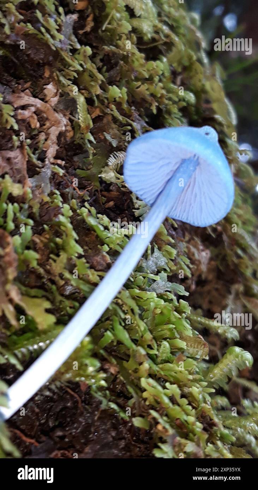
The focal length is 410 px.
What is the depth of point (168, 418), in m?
0.044
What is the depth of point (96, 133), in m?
0.057
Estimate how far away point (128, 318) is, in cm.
4.8
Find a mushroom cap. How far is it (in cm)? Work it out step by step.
Location: (167, 160)
Endpoints: (131, 142), (232, 202)
Size in pixels = √((232 - 131)² + (202 - 142)²) = 117 px
True size ≈ 1.4 cm
Depth = focal length × true size / size in pixels = 410 × 1.4 / 117 = 4.9 cm
